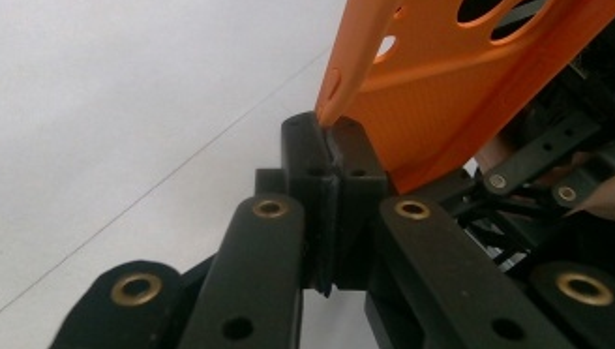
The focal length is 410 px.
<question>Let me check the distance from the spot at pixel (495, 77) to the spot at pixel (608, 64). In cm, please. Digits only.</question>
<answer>5.7</answer>
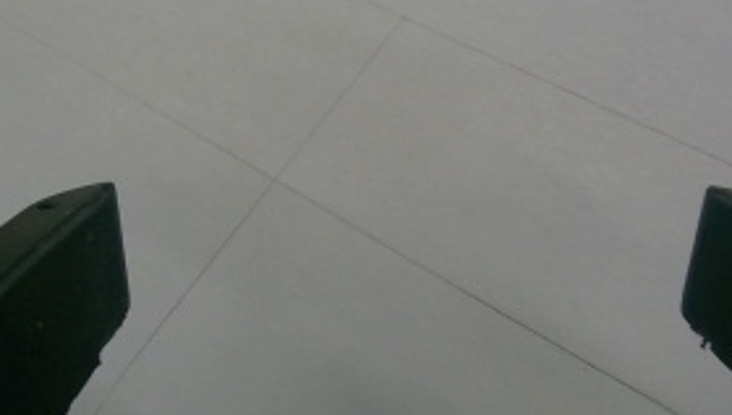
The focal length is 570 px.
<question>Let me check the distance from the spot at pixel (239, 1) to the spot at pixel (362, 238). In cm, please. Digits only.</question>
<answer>12.6</answer>
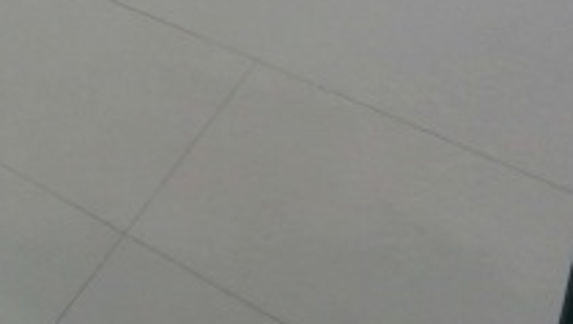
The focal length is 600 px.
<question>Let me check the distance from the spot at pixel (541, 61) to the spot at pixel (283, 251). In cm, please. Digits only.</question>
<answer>13.3</answer>
